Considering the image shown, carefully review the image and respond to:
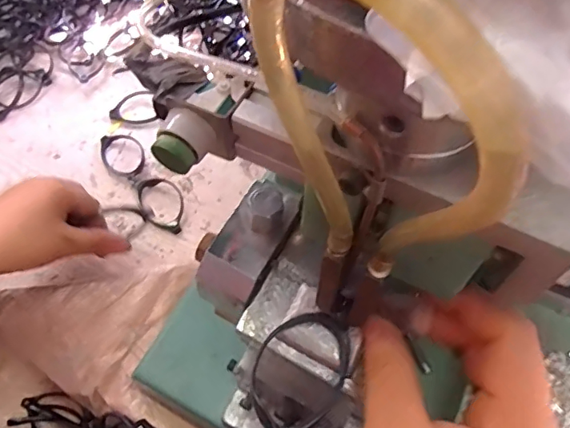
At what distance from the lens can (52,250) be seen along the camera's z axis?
39.9cm

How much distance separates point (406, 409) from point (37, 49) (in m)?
0.614

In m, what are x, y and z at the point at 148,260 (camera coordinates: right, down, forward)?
(-0.131, 0.043, 0.498)

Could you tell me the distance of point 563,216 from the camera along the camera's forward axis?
0.168 meters

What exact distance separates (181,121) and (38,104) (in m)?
0.455

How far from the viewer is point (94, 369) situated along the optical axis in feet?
1.410

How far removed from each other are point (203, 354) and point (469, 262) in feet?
0.865

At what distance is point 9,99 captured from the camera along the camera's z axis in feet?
1.943

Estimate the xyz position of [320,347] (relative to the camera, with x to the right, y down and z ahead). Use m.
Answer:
(0.016, 0.064, 0.261)

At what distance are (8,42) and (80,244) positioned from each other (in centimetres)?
35.5

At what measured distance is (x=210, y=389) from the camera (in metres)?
0.395

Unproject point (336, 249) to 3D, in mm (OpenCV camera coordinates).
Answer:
(19, 13, 208)

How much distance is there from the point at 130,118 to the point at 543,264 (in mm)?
496

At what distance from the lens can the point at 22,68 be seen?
1.978ft

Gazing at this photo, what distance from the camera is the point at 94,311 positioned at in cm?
44.1

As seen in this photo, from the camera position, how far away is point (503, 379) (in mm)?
210

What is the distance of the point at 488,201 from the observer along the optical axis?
0.354 ft
